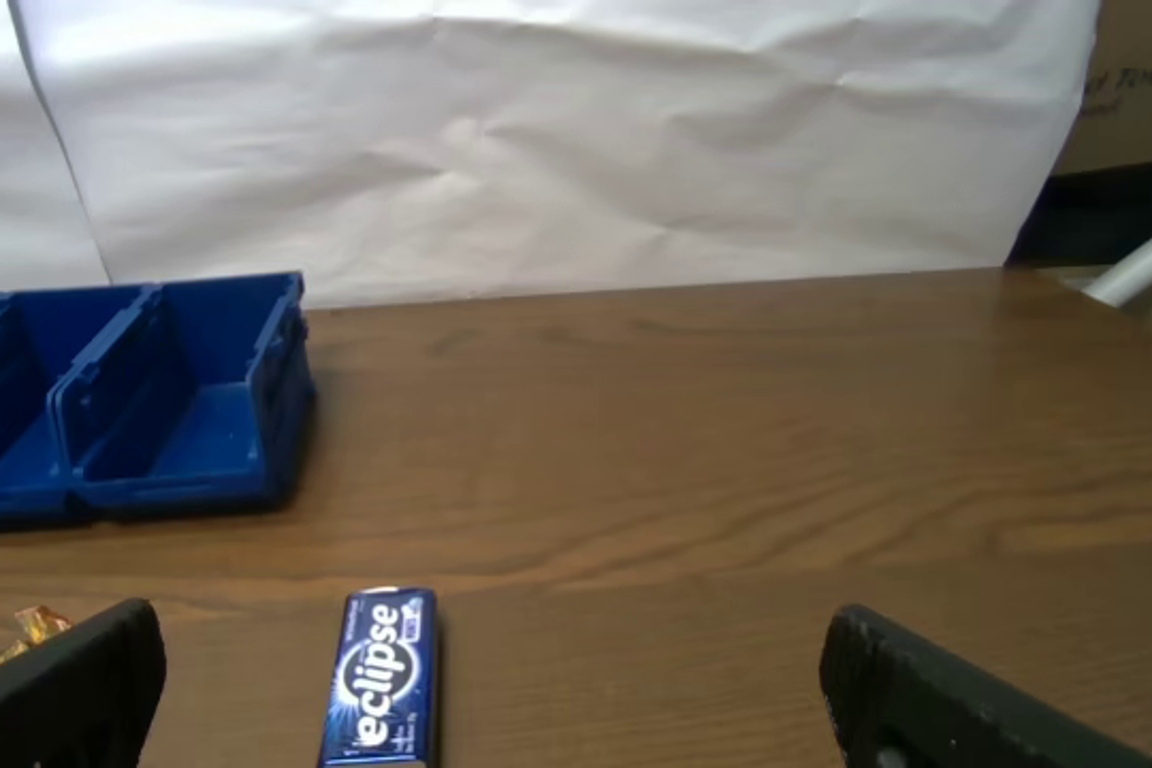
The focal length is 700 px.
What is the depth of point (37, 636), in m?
0.309
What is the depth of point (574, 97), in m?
0.543
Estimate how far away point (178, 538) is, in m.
0.367
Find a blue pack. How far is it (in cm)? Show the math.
Position in the image: (385, 683)
Edges: (333, 674), (435, 679)
Apparent size = √((435 - 333)² + (679 - 674)²) = 102 px
True size ≈ 3.8 cm
Distance = focal length · true size / apparent size = 700 · 3.8 / 102 = 26.1 cm
